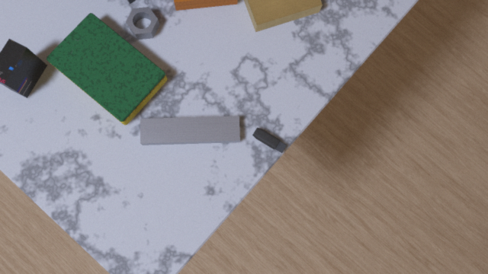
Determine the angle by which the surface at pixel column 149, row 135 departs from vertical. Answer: 90°
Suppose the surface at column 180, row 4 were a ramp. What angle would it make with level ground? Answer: 89°
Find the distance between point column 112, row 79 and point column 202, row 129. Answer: 11.4 cm
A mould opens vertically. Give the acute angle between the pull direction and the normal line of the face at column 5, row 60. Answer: 0°
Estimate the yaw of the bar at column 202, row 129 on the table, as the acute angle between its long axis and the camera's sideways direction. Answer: 2°
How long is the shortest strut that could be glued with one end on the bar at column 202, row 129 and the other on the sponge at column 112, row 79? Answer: 1.0 cm
